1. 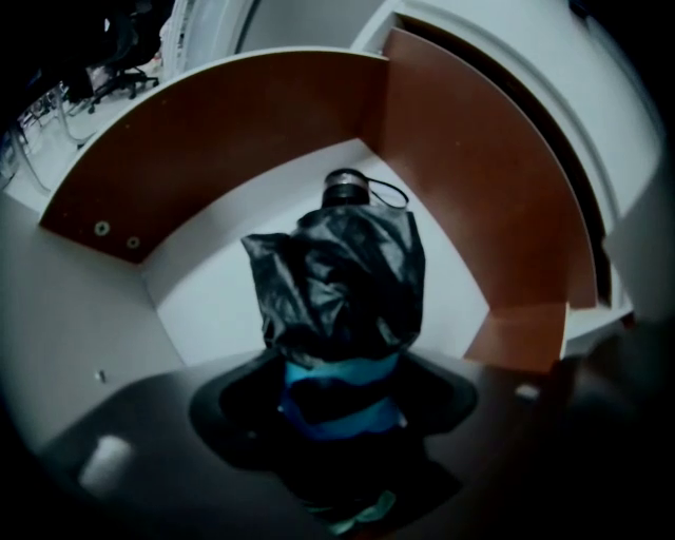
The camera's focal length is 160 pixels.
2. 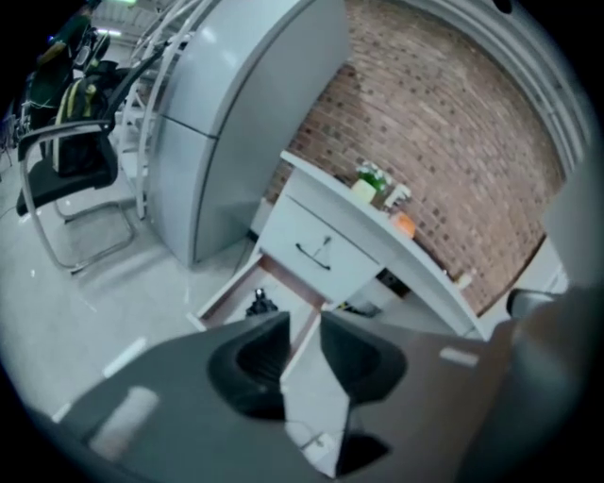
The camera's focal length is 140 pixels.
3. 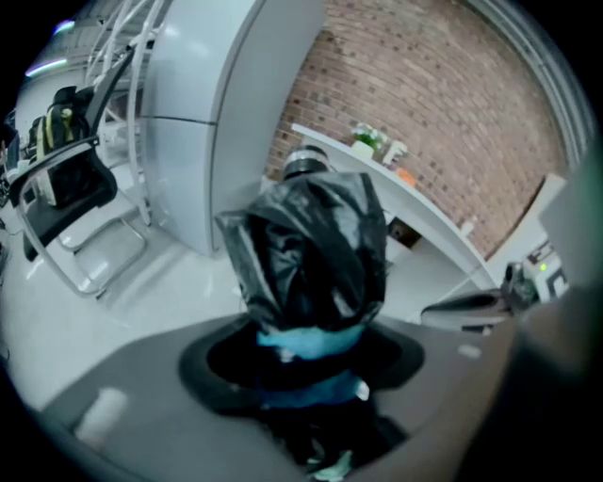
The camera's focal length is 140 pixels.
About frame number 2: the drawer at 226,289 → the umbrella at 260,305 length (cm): 12
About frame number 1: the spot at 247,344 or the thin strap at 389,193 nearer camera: spot at 247,344
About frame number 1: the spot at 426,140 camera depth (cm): 11
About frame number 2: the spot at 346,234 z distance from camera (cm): 33
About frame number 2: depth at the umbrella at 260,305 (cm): 42
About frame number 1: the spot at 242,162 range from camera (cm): 10
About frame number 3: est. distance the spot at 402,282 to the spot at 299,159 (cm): 102
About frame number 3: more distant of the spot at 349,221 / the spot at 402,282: spot at 402,282
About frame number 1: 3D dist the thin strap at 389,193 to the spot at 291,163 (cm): 10
